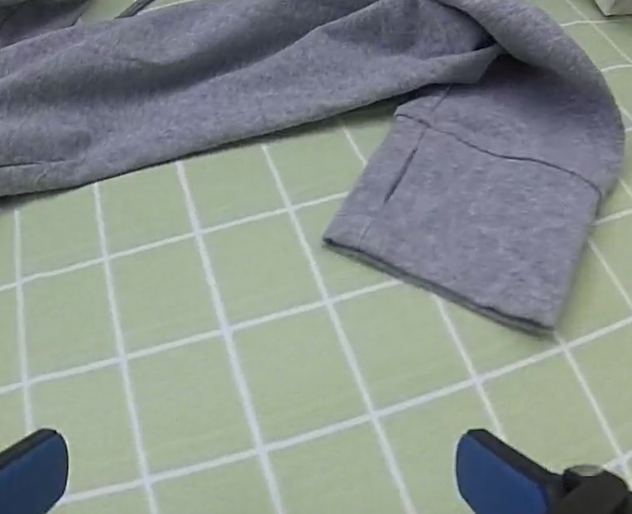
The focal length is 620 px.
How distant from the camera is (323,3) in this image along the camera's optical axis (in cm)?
30.7

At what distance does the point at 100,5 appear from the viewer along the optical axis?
1.183 ft

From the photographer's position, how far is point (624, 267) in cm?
23.5

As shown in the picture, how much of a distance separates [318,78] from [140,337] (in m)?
0.150

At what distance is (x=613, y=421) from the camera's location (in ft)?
0.641

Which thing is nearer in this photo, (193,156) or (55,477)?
(55,477)

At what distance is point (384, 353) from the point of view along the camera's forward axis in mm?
213

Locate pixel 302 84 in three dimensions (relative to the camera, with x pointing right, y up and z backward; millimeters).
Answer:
(-6, 82, -287)

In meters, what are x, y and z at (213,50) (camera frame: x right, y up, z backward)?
(-0.049, 0.102, -0.292)

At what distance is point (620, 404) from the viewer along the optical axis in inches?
7.83

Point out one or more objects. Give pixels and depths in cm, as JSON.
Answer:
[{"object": "green grid mat", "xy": [337, 412], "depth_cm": 19.9}]

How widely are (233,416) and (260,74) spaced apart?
17.1cm

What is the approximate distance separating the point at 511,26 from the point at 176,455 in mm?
232

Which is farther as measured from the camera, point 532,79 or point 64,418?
point 532,79

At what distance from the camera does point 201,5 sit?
30.6 centimetres

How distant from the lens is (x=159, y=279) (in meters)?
0.232

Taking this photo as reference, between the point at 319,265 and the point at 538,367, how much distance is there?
9.0 cm

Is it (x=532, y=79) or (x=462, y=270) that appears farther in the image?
(x=532, y=79)
